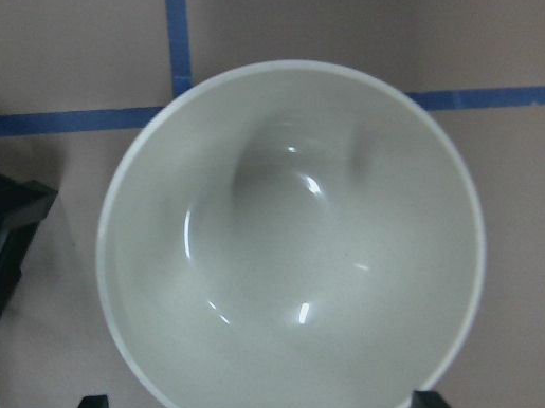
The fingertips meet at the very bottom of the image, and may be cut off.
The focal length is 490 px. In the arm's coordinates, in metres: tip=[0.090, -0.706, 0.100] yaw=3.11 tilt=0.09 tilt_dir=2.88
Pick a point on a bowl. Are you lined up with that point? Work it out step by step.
Bowl: pixel (290, 248)
Going straight down, the gripper lands at: (228, 314)
Offset right in the image ≈ 0.035 m
Offset up in the image ≈ 0.031 m
Image right, in the arm's axes = (cos(yaw), sin(yaw)) = (cos(3.11), sin(3.11)) = (-1.000, 0.032)
Image up, in the arm's axes = (-sin(yaw), cos(yaw)) = (-0.032, -1.000)
Move = offset right × image right + offset up × image up = 0.035 × (-1.000, 0.032) + 0.031 × (-0.032, -1.000) = (-0.036, -0.030) m
New position = tip + move = (0.090, -0.706) + (-0.036, -0.030) = (0.054, -0.736) m
Length of the move = √((-0.036)² + (-0.030)²) = 0.047 m
Lined up (within 0.02 m)? 0.047 ≥ 0.02, so no
